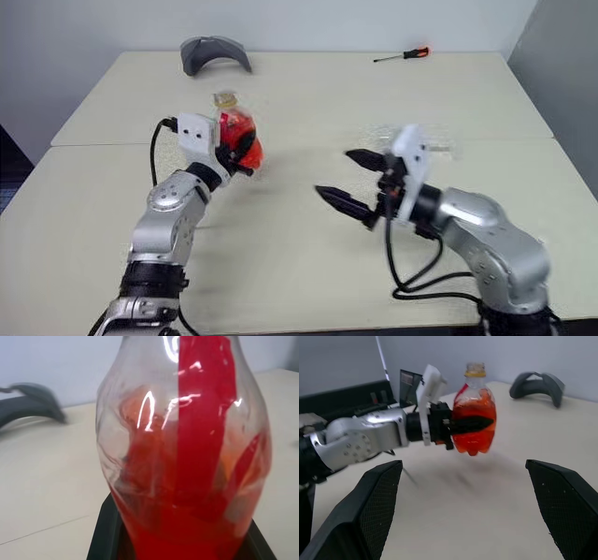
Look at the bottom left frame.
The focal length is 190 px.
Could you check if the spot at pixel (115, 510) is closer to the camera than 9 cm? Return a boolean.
True
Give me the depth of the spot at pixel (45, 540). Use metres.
I'd say 0.205 m.
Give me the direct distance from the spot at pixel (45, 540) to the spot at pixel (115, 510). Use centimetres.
Just about 19.5 cm.
